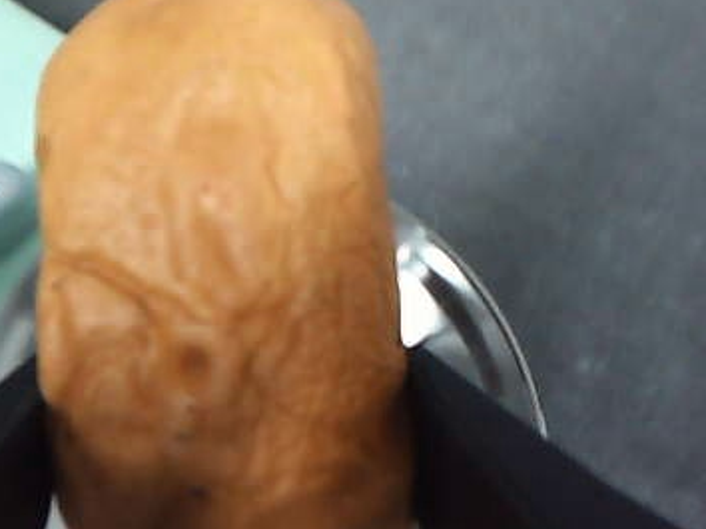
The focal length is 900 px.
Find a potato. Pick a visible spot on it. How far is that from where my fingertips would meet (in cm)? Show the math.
Where the fingertips would meet: pixel (234, 378), depth ≈ 12.3 cm
Potato: pixel (224, 284), depth ≈ 9.9 cm
Ahead = object depth − fingertip depth = 9.9 − 12.3 = -2.4 cm
Right of the fingertips ≈ -0.1 cm
Down from the fingertips ≈ -1.6 cm
Distance = √(ahead² + right² + down²) = √((-2.4)² + (-0.1)² + (-1.6)²) = 2.9 cm
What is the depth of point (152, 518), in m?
0.101
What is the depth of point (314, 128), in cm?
10.7
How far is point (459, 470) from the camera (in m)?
0.095
